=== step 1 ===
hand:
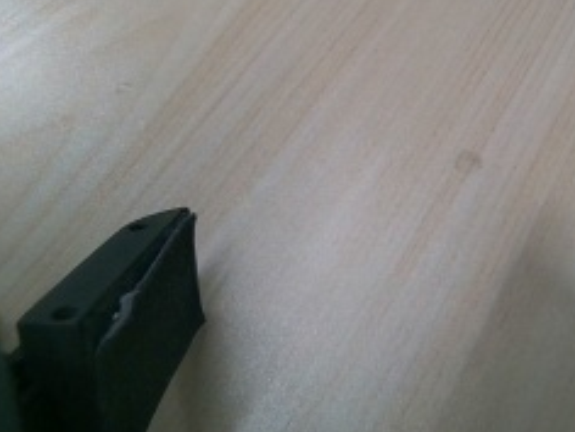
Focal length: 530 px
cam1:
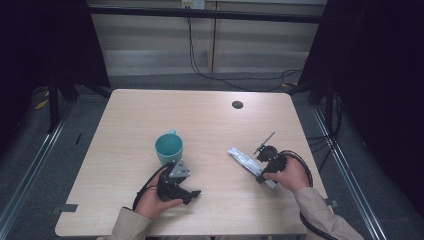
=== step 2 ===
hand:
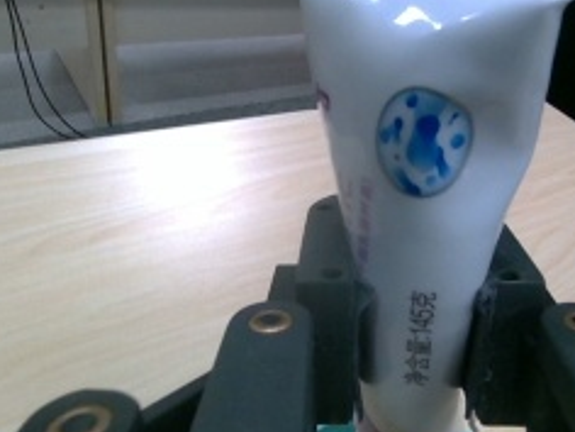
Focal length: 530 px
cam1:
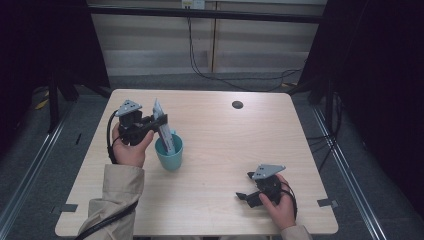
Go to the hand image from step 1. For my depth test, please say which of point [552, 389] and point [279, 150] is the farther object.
Point [279, 150] is further.
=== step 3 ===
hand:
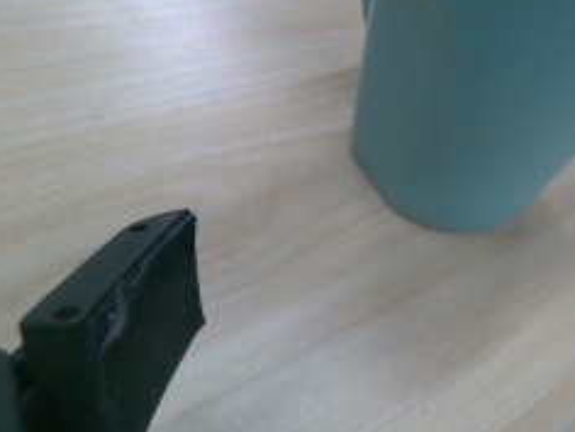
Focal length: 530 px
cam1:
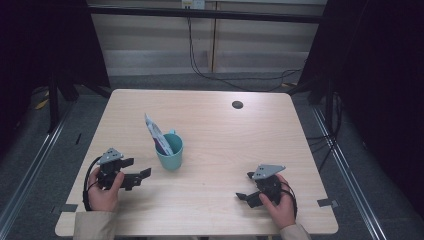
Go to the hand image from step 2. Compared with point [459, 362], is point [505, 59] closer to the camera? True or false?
true
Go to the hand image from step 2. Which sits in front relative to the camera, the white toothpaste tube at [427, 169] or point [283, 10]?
Pretty sure it's the white toothpaste tube at [427, 169].
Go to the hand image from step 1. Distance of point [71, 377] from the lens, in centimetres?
Roughly 6.4 centimetres from the viewpoint.
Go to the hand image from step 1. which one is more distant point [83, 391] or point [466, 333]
I'd go with point [466, 333].
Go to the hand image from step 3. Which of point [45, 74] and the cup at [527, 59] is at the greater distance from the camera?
The farther one is point [45, 74].
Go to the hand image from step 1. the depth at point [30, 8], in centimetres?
15.1 centimetres from the camera.
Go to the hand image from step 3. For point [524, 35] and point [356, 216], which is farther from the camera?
Farther: point [356, 216]
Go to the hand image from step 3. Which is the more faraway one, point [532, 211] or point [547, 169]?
It would be point [532, 211].
